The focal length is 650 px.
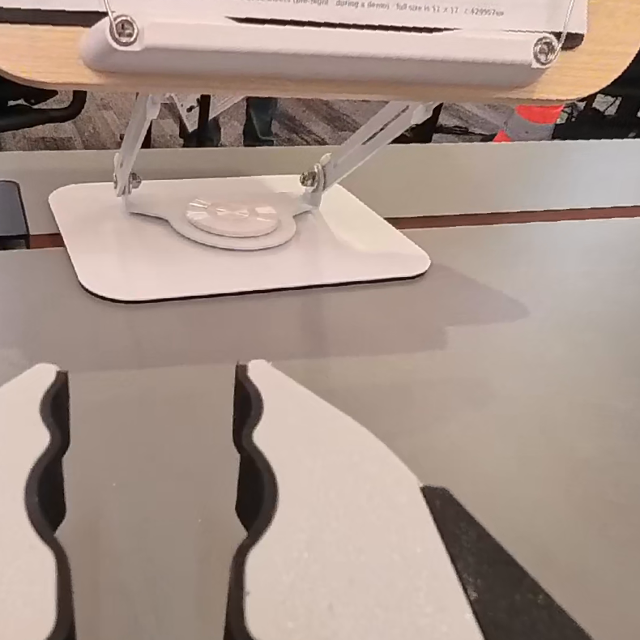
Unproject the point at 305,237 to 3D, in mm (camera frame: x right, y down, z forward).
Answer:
(-14, -52, 452)

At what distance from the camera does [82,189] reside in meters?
0.46

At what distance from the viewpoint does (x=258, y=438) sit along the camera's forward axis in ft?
0.33

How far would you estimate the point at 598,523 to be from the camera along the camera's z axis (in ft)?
0.91

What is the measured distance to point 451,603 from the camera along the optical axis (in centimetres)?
7.7

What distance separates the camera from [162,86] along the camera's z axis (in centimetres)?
29.3

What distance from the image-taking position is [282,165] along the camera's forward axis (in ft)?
1.89

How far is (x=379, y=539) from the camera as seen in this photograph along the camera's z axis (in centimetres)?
8.5

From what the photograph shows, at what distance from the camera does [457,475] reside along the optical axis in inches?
11.20

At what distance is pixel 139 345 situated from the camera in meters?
0.32
